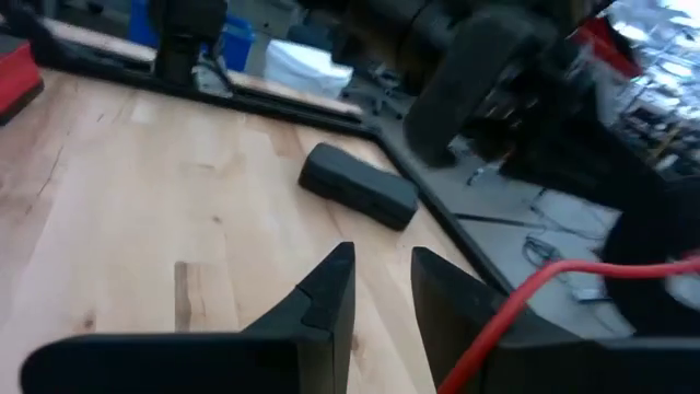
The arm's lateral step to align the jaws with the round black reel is 115 mm to the right.
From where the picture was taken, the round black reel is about 145 mm away.
